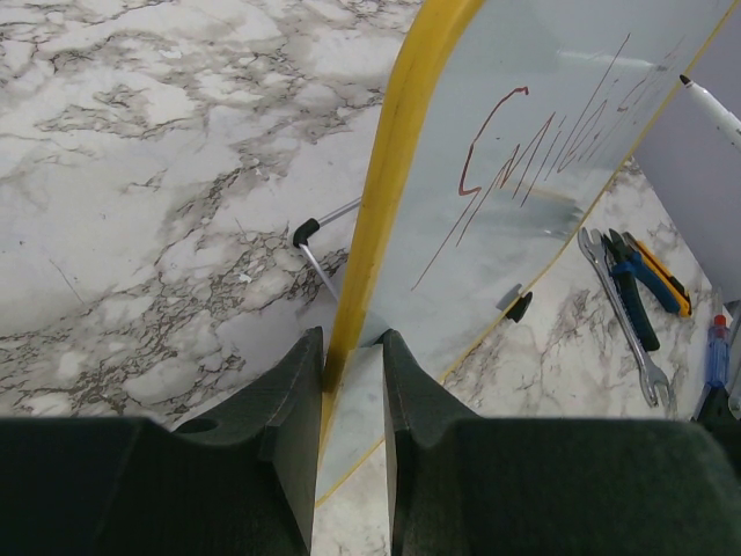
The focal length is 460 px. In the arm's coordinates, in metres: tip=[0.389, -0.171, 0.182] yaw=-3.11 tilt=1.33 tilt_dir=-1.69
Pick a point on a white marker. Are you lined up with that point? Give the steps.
White marker: pixel (721, 118)
Spot straight below the gripper: (353, 341)
Offset right in the picture ≈ 0.214 m
Offset up in the picture ≈ 0.152 m
Picture right, in the arm's axes = (cos(yaw), sin(yaw)) = (cos(-3.11), sin(-3.11)) = (-1.000, -0.032)
Picture up, in the arm's axes = (-sin(yaw), cos(yaw)) = (0.032, -1.000)
Move = offset right · picture right + offset up · picture up = 0.214 · (-1.000, -0.032) + 0.152 · (0.032, -1.000) = (-0.209, -0.159) m
New position = tip + move = (0.389, -0.171) + (-0.209, -0.159) = (0.180, -0.330) m
Distance to move = √((-0.209)² + (-0.159)²) = 0.263 m
Lined up (within 0.02 m)? 0.263 ≥ 0.02, so no
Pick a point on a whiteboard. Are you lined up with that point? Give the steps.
Whiteboard: pixel (549, 92)
Spot straight below the gripper: (353, 341)
Offset right in the picture ≈ 0.026 m
Offset up in the picture ≈ 0.060 m
Picture right, in the arm's axes = (cos(yaw), sin(yaw)) = (cos(-3.11), sin(-3.11)) = (-1.000, -0.032)
Picture up, in the arm's axes = (-sin(yaw), cos(yaw)) = (0.032, -1.000)
Move = offset right · picture right + offset up · picture up = 0.026 · (-1.000, -0.032) + 0.060 · (0.032, -1.000) = (-0.024, -0.061) m
New position = tip + move = (0.389, -0.171) + (-0.024, -0.061) = (0.365, -0.232) m
Distance to move = √((-0.024)² + (-0.061)²) = 0.066 m
Lined up (within 0.02 m)? 0.066 ≥ 0.02, so no
